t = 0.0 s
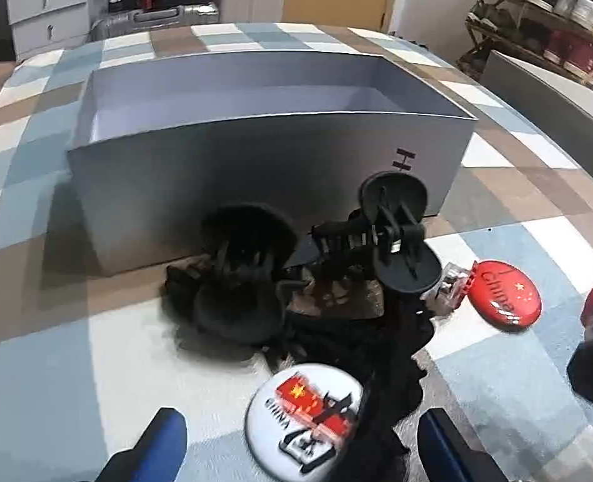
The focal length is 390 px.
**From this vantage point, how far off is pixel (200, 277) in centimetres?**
About 15.0cm.

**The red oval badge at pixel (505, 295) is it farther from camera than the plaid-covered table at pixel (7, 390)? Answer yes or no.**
yes

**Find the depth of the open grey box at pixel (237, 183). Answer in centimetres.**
Roughly 15.2cm from the viewpoint.

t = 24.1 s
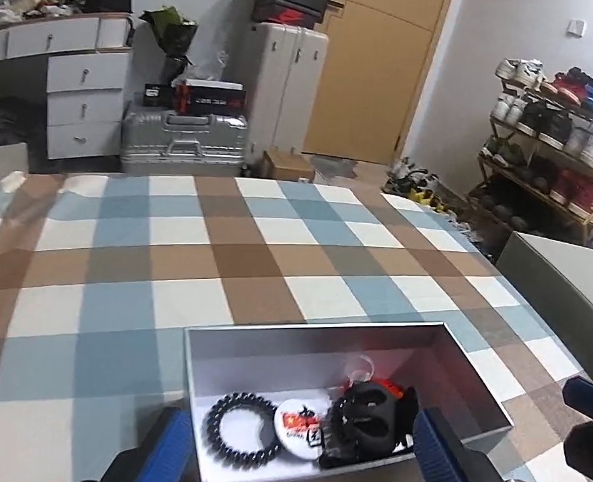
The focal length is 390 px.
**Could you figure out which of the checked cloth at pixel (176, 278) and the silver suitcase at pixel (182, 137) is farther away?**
The silver suitcase is farther.

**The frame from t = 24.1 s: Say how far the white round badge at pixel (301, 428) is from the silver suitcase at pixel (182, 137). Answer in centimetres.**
132.3cm or so.

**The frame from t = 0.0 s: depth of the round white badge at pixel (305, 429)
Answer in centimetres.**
About 11.2cm from the camera.

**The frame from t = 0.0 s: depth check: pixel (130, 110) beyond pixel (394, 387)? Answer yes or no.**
yes

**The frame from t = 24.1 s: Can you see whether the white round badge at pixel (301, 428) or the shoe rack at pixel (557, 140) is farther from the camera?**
Probably the shoe rack.

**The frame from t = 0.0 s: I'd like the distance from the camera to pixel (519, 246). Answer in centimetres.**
I'd say 21.0cm.

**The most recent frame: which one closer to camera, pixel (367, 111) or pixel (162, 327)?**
pixel (162, 327)

